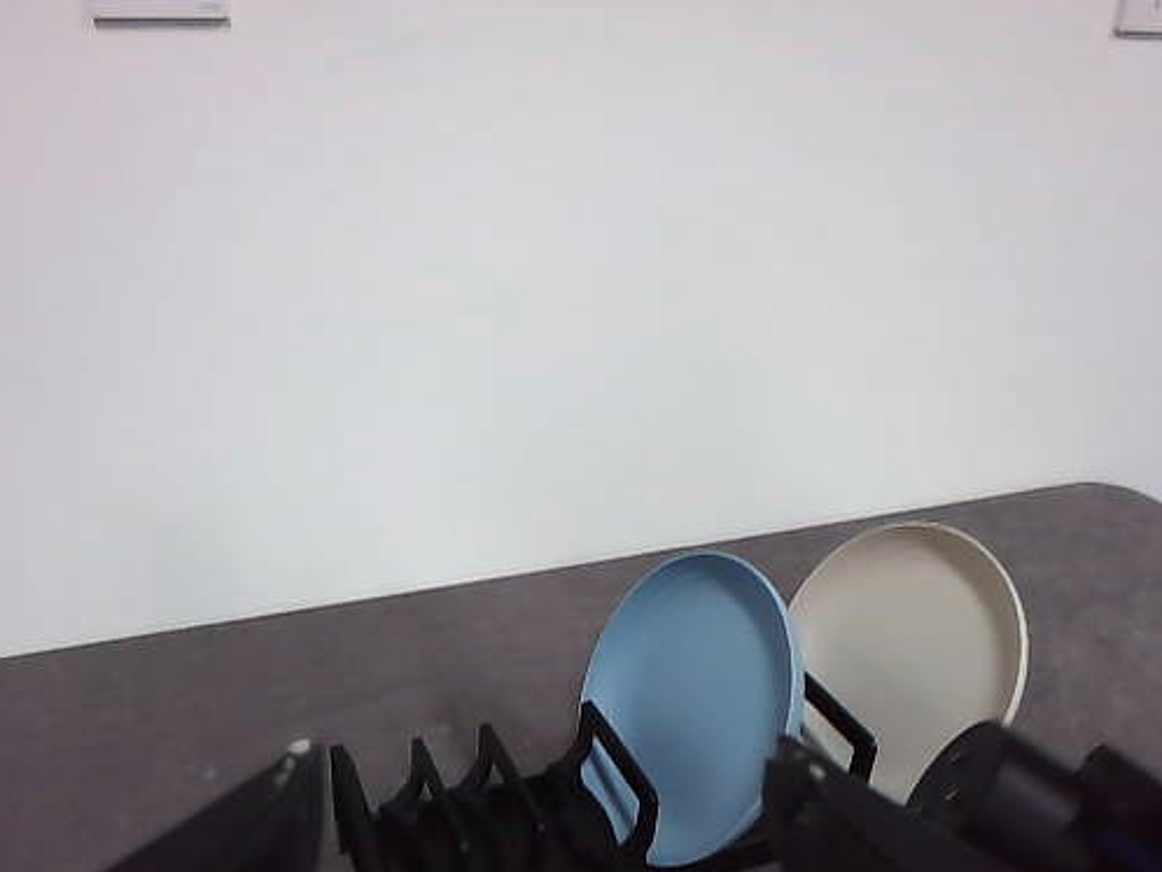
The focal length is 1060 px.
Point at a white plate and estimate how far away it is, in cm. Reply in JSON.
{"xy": [911, 623], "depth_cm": 73.6}
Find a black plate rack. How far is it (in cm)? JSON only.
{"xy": [491, 856], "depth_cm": 65.4}
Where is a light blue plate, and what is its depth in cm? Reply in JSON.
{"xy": [694, 677], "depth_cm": 69.6}
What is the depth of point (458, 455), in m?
0.928
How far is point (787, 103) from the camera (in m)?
0.876
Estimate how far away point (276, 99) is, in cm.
74.9
